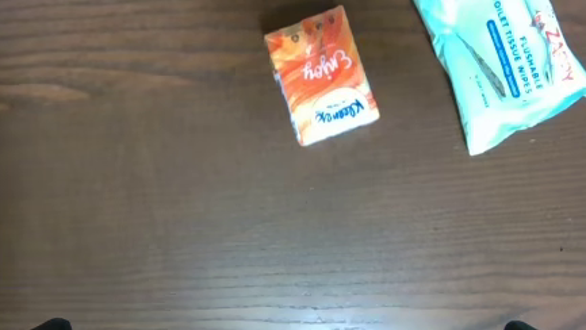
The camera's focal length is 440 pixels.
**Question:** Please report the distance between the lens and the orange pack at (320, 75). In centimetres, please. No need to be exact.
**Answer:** 27

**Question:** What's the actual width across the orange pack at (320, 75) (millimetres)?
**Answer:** 51

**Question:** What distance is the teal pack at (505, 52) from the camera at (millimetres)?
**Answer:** 285

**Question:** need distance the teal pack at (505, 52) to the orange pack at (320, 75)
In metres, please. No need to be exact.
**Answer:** 0.12

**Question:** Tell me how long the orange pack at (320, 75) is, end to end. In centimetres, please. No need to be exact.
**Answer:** 7

